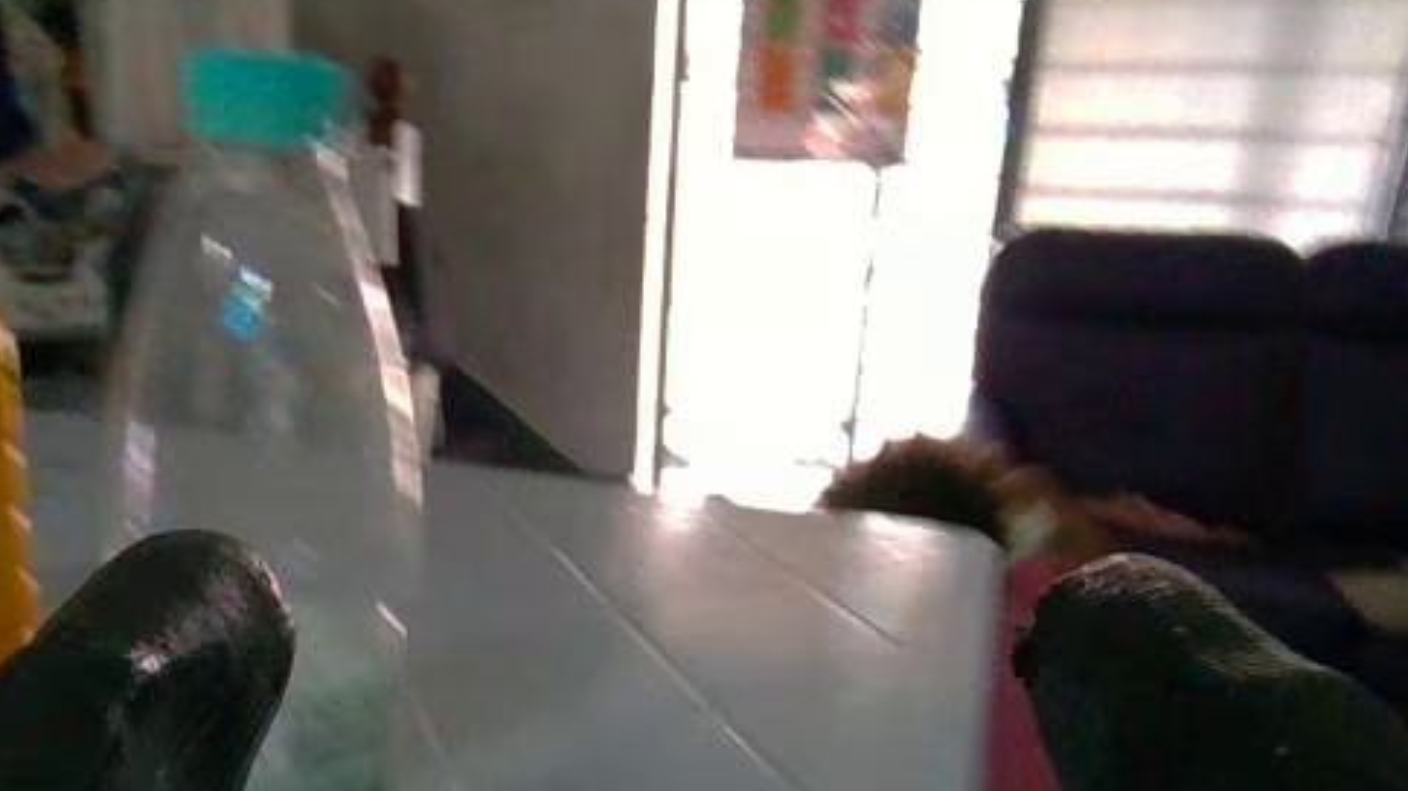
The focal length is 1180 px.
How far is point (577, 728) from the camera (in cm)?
42.0
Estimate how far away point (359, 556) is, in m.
0.24
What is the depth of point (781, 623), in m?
0.53
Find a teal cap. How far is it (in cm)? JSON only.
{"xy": [248, 97], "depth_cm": 22.7}
